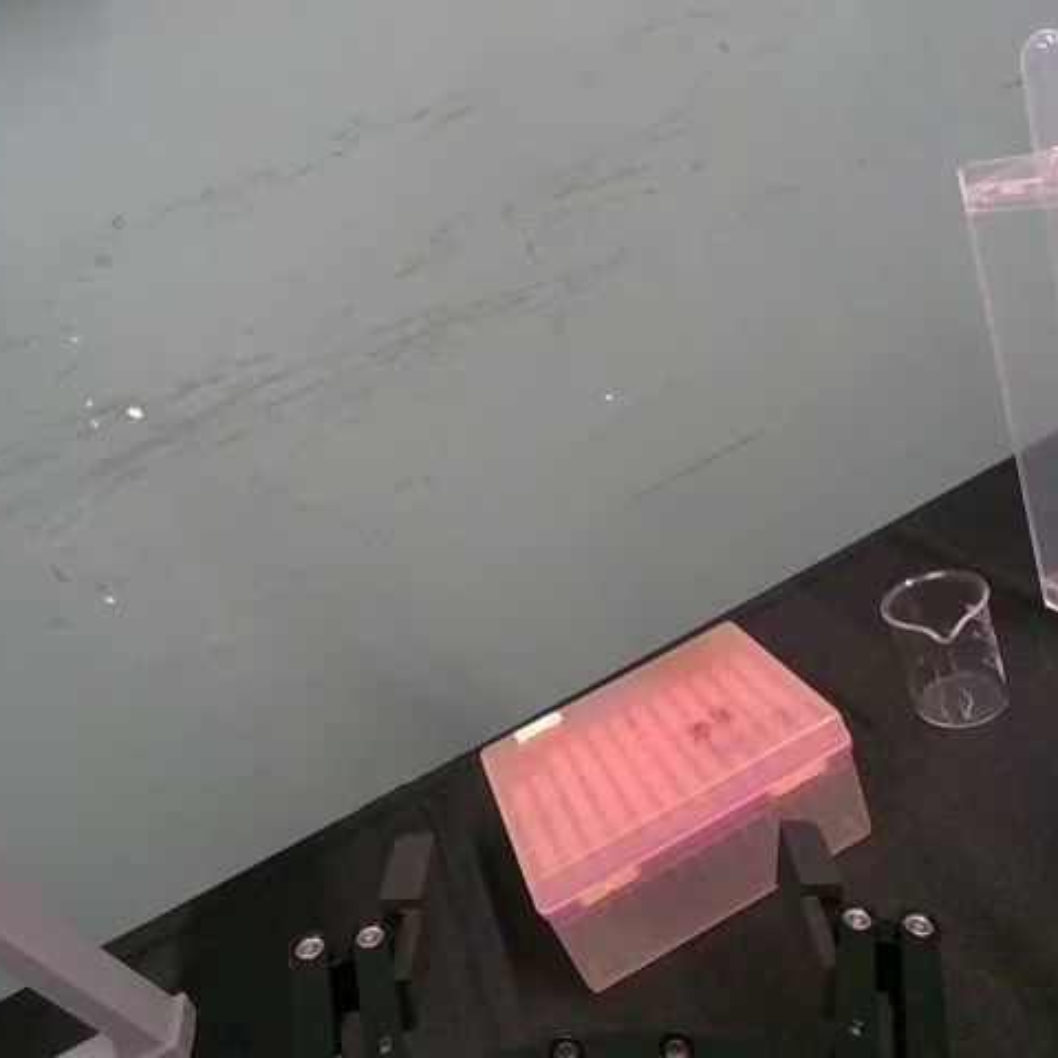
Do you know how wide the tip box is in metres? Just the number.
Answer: 0.119
